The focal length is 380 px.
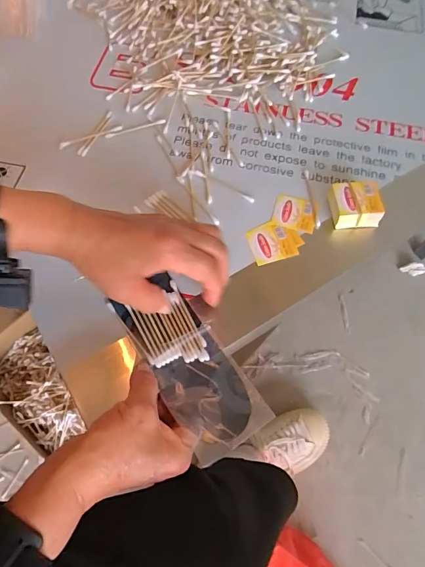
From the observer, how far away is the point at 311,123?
17.71 inches

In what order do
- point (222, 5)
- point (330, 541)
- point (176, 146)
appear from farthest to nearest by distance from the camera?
point (330, 541) > point (222, 5) > point (176, 146)

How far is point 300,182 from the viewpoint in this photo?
411mm

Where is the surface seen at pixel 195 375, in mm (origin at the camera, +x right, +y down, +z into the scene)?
(-14, 77, 318)

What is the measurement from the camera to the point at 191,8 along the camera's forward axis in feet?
1.633

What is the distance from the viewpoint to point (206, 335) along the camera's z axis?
1.097 ft

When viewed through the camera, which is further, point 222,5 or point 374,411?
point 374,411

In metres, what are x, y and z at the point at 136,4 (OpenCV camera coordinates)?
(-0.103, -0.379, 0.515)

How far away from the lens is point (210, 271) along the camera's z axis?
304 millimetres

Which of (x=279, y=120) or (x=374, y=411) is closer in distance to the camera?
(x=279, y=120)

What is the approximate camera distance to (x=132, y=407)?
268 mm

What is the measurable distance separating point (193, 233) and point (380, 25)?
469mm

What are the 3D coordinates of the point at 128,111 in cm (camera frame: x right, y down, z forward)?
(-10.0, -20.4, 44.8)

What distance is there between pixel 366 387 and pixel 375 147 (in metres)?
0.514

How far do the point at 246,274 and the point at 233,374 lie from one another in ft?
0.325

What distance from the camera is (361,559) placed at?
2.119ft

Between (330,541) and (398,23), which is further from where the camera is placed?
(330,541)

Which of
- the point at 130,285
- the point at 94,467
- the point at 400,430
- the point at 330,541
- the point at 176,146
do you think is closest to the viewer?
the point at 94,467

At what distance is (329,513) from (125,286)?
2.059 feet

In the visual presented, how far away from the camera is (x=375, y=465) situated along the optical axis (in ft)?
2.333

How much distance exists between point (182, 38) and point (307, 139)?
219 mm

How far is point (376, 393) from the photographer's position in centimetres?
77.1

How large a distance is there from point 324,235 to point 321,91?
0.207 meters
